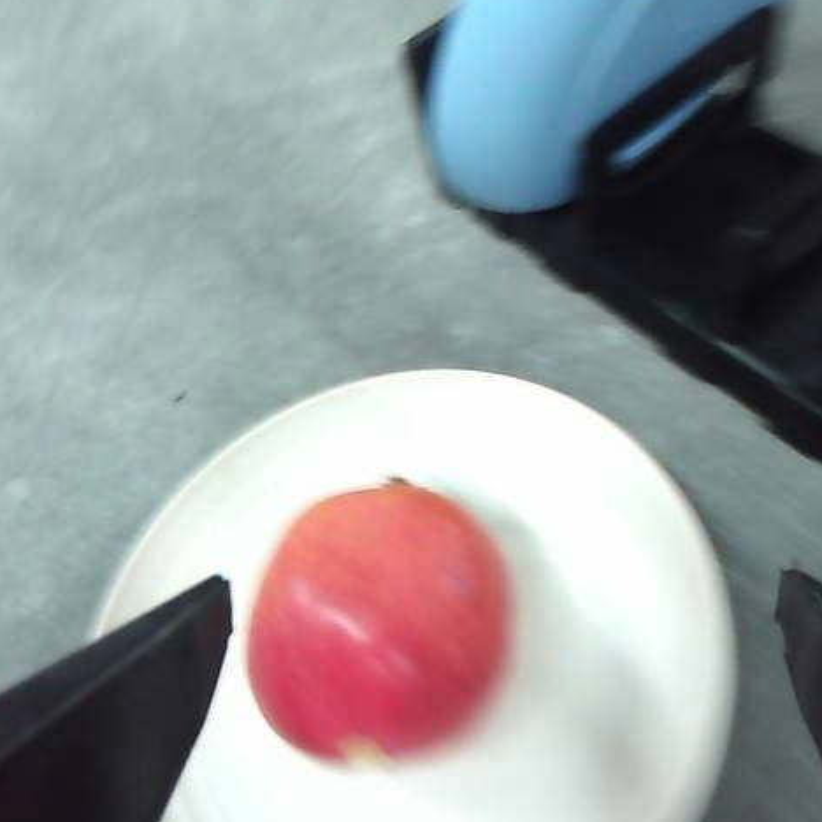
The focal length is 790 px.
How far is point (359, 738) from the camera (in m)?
0.197
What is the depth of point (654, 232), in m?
0.336
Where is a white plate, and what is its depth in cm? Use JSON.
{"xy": [599, 736], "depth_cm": 24.3}
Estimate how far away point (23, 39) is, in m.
0.538
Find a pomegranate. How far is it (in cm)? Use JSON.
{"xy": [380, 608], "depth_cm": 20.3}
